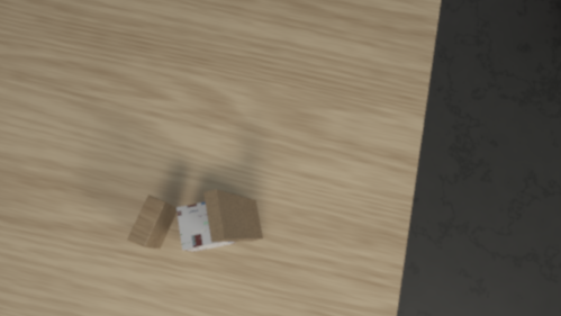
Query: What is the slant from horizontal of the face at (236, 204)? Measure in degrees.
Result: 74
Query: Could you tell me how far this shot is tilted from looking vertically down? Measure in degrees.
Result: 14
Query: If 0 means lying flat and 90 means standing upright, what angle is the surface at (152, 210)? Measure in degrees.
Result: 1
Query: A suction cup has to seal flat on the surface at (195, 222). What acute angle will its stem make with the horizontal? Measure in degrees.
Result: 90
